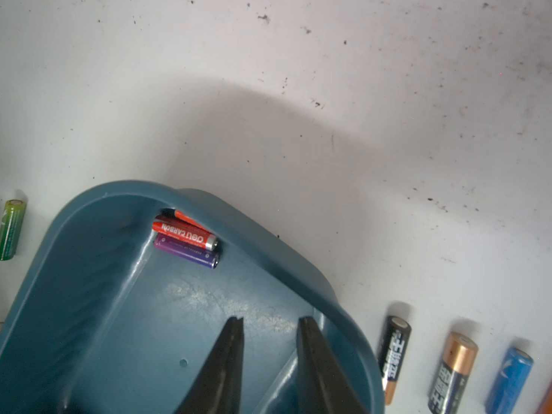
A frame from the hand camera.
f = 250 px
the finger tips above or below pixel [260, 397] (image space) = above
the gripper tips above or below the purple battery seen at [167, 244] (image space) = below
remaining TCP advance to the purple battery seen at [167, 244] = 69mm
